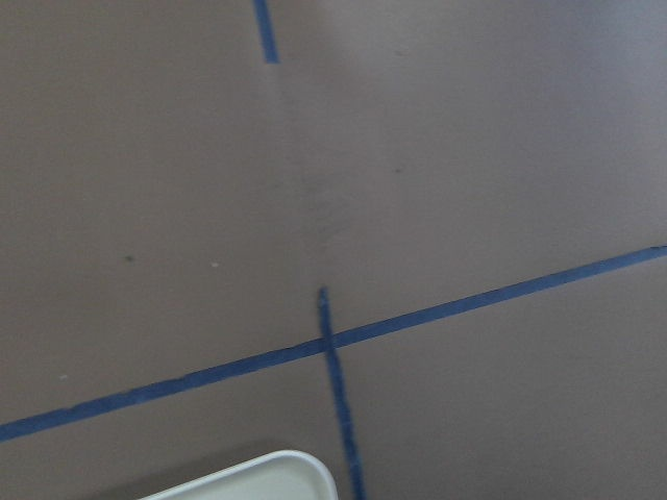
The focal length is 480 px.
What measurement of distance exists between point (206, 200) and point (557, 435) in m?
0.316

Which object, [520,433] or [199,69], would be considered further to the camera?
[520,433]

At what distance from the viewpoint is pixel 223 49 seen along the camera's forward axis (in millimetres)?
346

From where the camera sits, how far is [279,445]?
1.066ft

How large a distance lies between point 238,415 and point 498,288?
21.4 cm

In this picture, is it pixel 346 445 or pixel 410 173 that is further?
pixel 410 173

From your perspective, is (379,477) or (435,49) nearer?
(379,477)

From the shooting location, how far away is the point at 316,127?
1.166 ft

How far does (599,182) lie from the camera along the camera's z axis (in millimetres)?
407

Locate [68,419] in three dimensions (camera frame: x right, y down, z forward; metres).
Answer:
(-0.164, 0.103, 0.298)

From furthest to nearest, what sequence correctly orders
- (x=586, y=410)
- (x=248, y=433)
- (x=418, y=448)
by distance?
(x=586, y=410)
(x=418, y=448)
(x=248, y=433)

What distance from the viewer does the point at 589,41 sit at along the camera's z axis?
0.421 metres

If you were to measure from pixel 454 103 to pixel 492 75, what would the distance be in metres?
0.044

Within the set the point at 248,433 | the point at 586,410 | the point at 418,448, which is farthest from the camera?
the point at 586,410

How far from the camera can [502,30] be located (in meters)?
0.401

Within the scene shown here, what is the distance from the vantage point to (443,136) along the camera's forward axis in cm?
37.8

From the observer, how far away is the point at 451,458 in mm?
352

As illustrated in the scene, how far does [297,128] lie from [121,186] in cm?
12.7

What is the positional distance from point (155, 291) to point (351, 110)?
190 mm

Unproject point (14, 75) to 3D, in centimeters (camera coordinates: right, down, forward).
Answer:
(-20.8, -11.5, 31.3)

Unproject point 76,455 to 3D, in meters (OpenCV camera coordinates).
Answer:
(-0.158, 0.125, 0.297)

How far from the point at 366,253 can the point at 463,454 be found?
6.42 inches

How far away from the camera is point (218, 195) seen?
33.4 centimetres
